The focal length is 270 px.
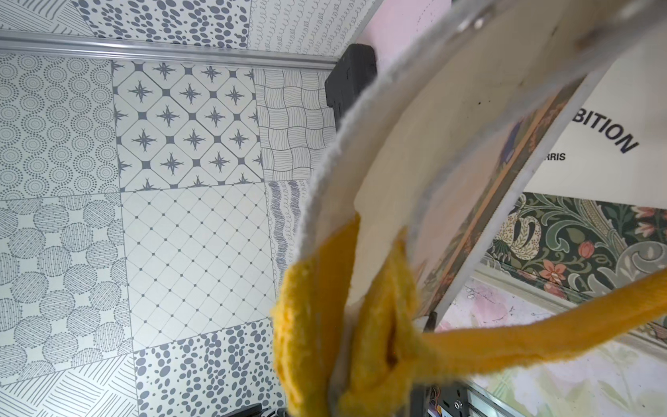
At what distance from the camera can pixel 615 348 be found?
27.4 centimetres

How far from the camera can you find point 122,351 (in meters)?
0.628

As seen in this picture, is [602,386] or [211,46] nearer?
[602,386]

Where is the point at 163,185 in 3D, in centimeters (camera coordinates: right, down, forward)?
(-42.5, -5.4, 67.4)

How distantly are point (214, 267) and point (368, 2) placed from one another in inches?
28.27

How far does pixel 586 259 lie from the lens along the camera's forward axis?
0.870ft

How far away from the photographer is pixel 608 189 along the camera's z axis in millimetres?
249

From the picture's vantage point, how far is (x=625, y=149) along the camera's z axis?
0.235m

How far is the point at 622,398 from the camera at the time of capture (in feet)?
0.896

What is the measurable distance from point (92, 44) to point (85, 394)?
29.09 inches

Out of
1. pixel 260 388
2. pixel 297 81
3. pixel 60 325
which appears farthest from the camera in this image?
pixel 297 81

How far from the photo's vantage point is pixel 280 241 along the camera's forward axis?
2.523 ft

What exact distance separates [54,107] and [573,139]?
0.949 meters

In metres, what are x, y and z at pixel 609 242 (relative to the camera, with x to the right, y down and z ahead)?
(0.258, 0.030, 0.248)

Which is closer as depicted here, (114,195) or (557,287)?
(557,287)

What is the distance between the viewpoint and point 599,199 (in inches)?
10.05

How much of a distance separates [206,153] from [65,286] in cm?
40.7

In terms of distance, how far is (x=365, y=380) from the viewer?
0.072 m

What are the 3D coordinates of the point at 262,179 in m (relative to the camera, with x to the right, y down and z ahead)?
(-0.200, -0.076, 0.761)

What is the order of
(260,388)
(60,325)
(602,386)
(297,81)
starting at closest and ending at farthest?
(602,386) < (60,325) < (260,388) < (297,81)

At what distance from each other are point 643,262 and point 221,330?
2.547 feet

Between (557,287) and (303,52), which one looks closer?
(557,287)

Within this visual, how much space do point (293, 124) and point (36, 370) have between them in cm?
78.1
